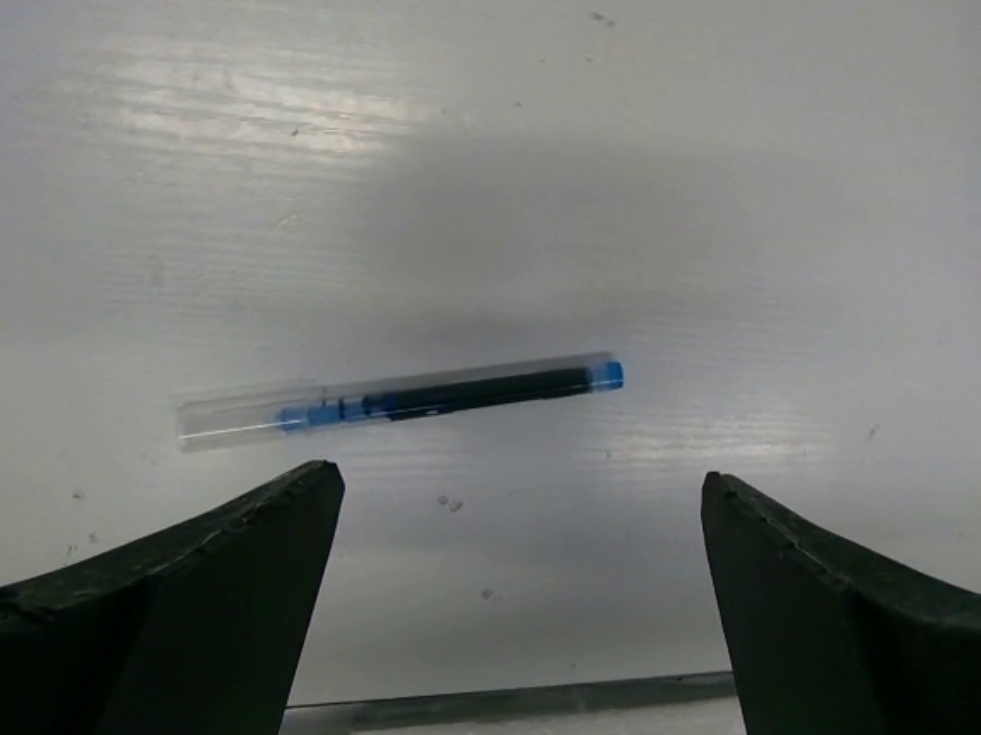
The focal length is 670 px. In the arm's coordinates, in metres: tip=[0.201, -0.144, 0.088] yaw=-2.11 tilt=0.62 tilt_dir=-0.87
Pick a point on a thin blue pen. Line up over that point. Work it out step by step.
Thin blue pen: at (407, 399)
Where the gripper would land: (475, 393)
Gap right in the picture ≈ -0.022 m
Gap up in the picture ≈ -0.002 m
Picture right, in the arm's axes = (cos(yaw), sin(yaw)) = (cos(-2.11), sin(-2.11)) = (-0.513, -0.858)
Picture up, in the arm's axes = (-sin(yaw), cos(yaw)) = (0.858, -0.513)
Move = gap right × picture right + gap up × picture up = -0.022 × (-0.513, -0.858) + (-0.002) × (0.858, -0.513) = (0.010, 0.020) m
Goal = tip + move = (0.201, -0.144) + (0.010, 0.020) = (0.211, -0.124) m
Distance to move = √(0.010² + 0.020²) = 0.022 m
Lined up already (within 0.02 m)? 0.022 ≥ 0.02, so no
